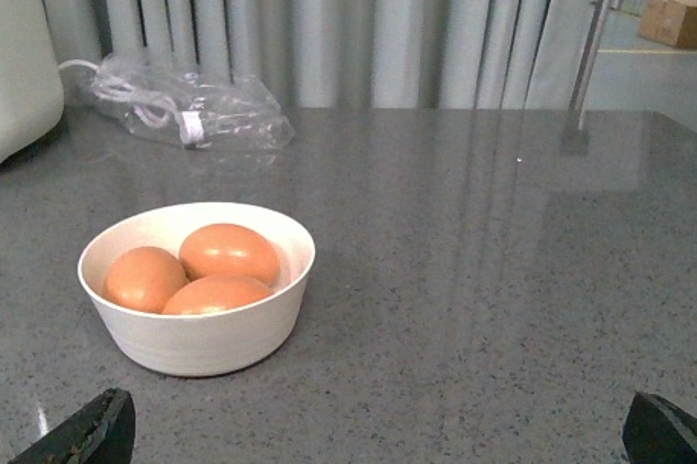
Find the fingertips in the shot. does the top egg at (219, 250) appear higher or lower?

Higher

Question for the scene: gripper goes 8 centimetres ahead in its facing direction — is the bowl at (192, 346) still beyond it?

Yes

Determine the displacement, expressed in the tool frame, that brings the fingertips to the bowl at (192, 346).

Left: 6.6 centimetres, down: 9.5 centimetres and forward: 14.3 centimetres

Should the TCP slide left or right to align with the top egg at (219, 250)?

Left

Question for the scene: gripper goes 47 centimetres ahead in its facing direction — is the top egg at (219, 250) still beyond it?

No

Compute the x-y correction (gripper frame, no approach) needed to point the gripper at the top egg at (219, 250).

Left: 6.3 centimetres and down: 8.3 centimetres

